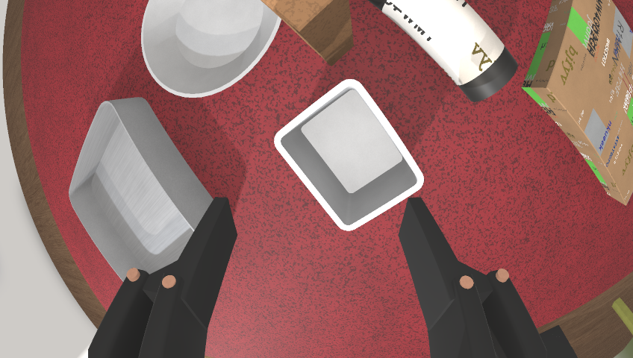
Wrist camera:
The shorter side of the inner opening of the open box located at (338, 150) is 5 centimeters.
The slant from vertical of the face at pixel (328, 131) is 90°.
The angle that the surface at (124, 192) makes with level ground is 0°.
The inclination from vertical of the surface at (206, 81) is 44°.
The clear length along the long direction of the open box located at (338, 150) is 6 centimeters.
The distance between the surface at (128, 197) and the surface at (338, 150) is 26 centimeters.
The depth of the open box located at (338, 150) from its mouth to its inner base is 5 centimeters.
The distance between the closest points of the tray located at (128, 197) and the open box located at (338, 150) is 10 centimeters.
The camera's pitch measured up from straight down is 21°.
